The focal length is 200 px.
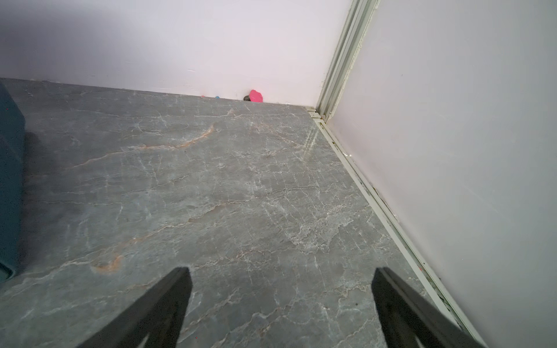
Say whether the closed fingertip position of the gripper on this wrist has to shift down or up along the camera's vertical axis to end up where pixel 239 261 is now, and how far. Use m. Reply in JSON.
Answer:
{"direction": "down", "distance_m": 0.034}

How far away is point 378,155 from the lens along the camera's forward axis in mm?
394

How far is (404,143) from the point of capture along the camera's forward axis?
0.349m

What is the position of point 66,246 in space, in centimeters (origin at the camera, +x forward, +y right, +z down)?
(16.6, -18.2, 6.1)

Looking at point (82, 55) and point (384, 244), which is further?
point (82, 55)

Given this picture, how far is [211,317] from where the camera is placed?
15.7 cm

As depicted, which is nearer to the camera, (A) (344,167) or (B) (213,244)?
(B) (213,244)

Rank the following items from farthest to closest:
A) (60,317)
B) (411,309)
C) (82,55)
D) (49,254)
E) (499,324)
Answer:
(82,55) → (499,324) → (49,254) → (60,317) → (411,309)

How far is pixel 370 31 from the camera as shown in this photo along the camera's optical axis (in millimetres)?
405

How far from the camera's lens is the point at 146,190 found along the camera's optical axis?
21.9cm

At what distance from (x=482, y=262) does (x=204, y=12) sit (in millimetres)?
531

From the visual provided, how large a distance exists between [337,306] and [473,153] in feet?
0.855

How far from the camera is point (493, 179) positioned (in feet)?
0.800

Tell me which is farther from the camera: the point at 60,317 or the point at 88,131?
the point at 88,131

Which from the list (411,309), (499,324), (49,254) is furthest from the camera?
(499,324)

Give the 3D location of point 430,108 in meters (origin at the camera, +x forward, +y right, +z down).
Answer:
(0.310, 0.240, -0.091)

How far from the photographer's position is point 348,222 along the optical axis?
0.260 metres

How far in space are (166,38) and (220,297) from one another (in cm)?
38.0

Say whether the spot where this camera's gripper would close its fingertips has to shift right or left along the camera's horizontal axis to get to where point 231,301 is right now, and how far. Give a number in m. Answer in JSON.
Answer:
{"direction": "left", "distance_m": 0.042}

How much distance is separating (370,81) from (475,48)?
0.549ft

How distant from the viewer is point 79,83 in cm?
33.7

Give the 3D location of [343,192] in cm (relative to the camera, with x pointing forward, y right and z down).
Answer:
(29.8, 9.8, 3.3)

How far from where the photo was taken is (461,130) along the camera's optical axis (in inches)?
10.81

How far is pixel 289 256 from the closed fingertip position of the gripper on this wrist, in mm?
119

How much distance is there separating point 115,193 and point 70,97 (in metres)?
0.208

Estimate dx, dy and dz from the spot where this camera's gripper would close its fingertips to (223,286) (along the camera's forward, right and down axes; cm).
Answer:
(7.9, -5.1, 4.7)

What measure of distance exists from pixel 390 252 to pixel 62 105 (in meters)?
0.486
